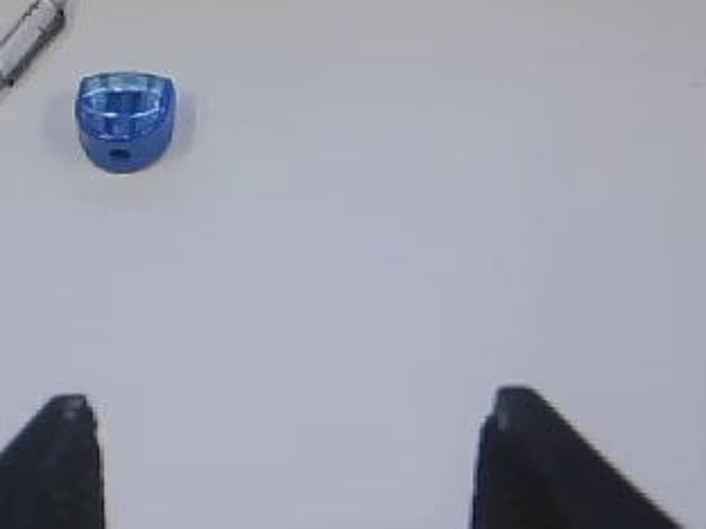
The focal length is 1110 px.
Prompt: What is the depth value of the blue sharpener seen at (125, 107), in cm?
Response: 42.7 cm

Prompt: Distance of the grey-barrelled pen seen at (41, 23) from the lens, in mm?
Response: 462 mm

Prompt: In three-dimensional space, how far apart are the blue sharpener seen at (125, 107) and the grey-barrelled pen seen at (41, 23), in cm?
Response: 6.6 cm

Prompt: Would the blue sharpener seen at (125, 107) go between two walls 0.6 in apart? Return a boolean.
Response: False

